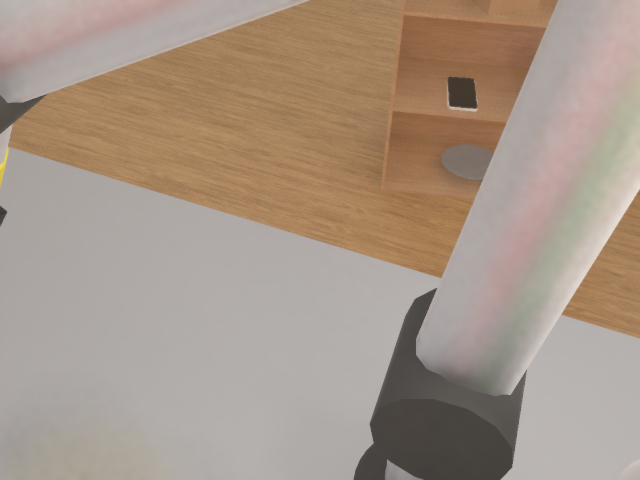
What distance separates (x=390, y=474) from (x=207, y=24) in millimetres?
338

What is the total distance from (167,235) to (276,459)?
0.974 feet

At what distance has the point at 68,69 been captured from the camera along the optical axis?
347mm

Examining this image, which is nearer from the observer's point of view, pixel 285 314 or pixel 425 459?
pixel 425 459

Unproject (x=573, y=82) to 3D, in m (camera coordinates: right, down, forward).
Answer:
(0.096, -0.059, 0.273)

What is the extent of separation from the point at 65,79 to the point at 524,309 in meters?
0.251

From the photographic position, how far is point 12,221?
792mm

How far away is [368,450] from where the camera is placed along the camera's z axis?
1.837ft

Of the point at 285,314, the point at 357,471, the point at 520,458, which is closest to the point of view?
the point at 357,471

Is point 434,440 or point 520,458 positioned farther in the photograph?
point 520,458

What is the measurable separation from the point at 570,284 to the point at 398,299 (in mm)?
387

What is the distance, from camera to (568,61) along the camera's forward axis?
0.890 feet

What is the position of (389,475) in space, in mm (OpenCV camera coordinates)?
(49, 166, 510)

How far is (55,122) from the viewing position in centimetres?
221.8

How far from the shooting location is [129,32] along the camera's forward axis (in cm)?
31.7

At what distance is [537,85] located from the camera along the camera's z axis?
291mm

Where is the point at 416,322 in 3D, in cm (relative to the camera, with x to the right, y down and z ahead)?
(6.0, 5.1, 45.1)

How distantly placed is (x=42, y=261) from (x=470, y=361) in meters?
0.518

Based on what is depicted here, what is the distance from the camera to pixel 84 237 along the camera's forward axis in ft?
2.547

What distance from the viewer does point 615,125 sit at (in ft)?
0.895

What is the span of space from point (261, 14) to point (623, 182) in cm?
16.6

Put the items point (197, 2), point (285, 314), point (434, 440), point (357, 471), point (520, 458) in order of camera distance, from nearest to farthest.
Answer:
point (197, 2), point (434, 440), point (357, 471), point (520, 458), point (285, 314)
